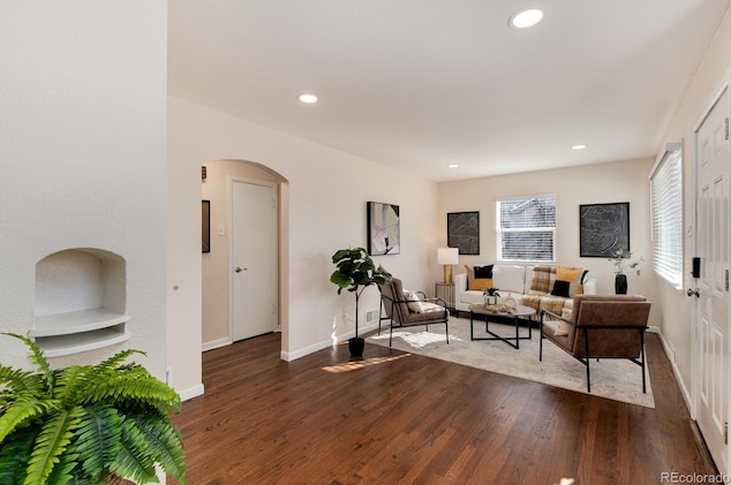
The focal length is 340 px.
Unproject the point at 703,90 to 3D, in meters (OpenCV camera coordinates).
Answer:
(2.24, -1.01, 2.22)

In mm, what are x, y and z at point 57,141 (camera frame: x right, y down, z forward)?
(-1006, -331, 1103)

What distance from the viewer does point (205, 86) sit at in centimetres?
259

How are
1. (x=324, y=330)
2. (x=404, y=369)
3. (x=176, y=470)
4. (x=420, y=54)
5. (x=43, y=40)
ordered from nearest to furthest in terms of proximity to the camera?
(x=176, y=470), (x=43, y=40), (x=420, y=54), (x=404, y=369), (x=324, y=330)

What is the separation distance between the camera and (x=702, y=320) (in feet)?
7.25

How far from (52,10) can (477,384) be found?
3.56 meters

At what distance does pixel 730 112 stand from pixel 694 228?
37.2 inches

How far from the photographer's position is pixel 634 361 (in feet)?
9.86

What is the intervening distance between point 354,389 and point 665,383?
2.85 metres

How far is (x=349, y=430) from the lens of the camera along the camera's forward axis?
2.40 m

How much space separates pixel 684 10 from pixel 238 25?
2.38m

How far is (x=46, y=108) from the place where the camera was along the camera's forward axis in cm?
109

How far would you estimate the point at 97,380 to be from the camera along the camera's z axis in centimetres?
86

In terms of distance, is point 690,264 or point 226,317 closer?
point 690,264

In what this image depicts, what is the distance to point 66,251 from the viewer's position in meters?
1.25

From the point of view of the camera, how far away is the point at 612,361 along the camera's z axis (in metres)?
3.69

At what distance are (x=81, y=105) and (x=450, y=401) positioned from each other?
297 centimetres

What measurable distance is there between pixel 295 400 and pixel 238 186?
115 inches

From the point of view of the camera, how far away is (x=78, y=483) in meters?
0.71

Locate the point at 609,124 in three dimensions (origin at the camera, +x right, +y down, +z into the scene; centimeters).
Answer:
(253, -122, 349)

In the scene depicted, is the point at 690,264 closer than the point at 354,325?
Yes

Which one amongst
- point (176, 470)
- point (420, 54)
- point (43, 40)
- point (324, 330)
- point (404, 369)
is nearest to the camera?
point (176, 470)

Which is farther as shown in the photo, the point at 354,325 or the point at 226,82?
the point at 354,325
